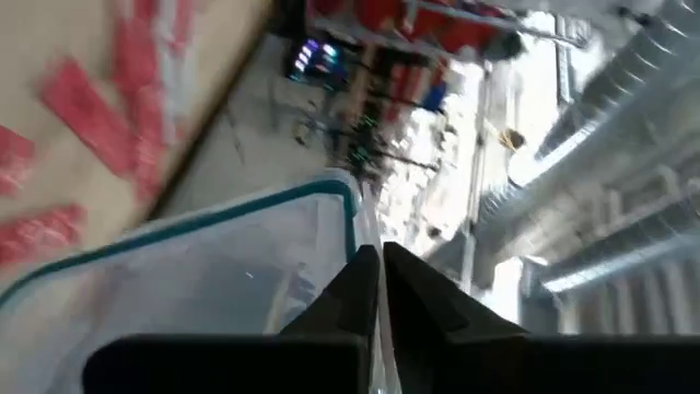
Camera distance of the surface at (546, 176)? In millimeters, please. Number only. 3215
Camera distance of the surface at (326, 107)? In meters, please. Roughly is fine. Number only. 3.72
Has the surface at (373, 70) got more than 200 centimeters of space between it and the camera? yes
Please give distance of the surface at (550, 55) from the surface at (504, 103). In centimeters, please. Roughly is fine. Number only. 62
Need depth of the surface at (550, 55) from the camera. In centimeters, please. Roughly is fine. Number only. 357
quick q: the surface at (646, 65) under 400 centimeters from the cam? yes
